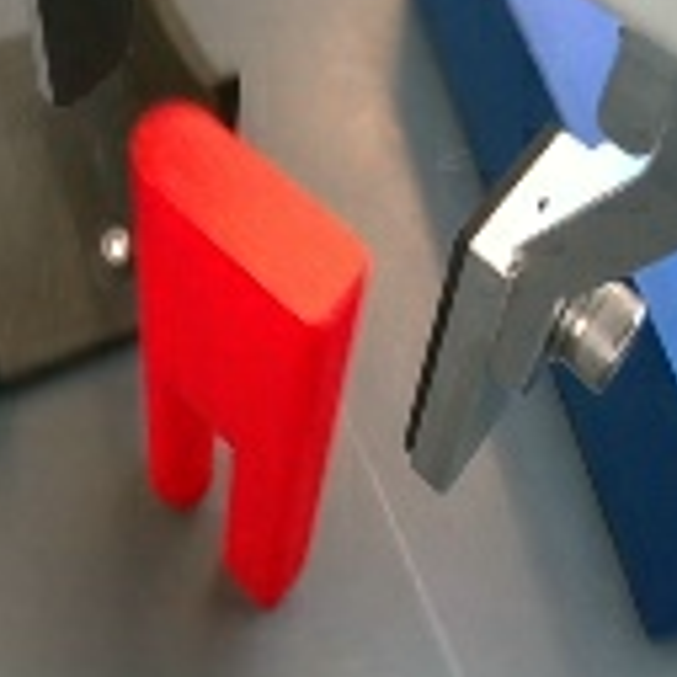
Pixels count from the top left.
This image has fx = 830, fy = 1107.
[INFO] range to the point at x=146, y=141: 0.169 m
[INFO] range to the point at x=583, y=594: 0.253 m
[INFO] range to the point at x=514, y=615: 0.246 m
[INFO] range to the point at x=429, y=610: 0.242 m
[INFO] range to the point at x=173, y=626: 0.227 m
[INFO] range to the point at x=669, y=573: 0.238 m
